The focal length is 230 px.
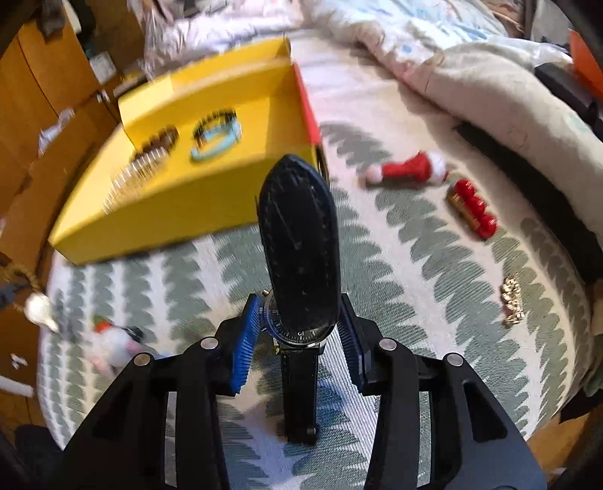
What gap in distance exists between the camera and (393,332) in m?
0.130

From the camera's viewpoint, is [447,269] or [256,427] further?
[447,269]

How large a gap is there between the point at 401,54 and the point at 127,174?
0.437m

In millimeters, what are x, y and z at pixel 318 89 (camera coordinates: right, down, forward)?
(32, -231, 298)

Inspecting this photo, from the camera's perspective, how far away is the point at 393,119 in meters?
0.238

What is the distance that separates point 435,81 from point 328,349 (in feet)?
1.087

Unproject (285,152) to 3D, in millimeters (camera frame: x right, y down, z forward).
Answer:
(-7, -50, 123)

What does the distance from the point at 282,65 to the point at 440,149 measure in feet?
0.799

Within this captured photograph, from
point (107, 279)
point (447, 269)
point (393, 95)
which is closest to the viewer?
point (447, 269)

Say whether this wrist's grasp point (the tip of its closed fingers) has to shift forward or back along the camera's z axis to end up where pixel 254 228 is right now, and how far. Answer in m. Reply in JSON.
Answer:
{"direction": "forward", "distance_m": 0.044}

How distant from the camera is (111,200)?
0.204 meters

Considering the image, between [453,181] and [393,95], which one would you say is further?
[393,95]

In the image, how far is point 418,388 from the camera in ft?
0.178

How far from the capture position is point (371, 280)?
148mm

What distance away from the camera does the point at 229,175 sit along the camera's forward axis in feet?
0.434

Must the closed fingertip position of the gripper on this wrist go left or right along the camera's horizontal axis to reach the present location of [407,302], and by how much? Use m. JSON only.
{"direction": "right", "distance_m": 0.070}

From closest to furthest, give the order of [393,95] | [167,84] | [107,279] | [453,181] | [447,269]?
[447,269] < [453,181] < [107,279] < [393,95] < [167,84]

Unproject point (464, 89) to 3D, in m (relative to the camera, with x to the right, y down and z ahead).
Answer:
(0.197, -0.181, 0.177)

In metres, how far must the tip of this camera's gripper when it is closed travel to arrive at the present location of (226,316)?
0.059

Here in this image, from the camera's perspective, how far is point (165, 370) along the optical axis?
6.7 centimetres

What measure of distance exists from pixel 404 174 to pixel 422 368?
14.5 cm

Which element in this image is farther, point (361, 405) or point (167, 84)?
point (167, 84)

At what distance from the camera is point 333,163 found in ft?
0.650

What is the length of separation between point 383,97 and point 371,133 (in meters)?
0.105

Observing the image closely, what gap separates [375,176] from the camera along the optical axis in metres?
0.168

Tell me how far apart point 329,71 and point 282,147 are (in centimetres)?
25.2

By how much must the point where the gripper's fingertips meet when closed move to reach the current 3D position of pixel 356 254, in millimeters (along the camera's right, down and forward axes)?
(40, -28, 29)
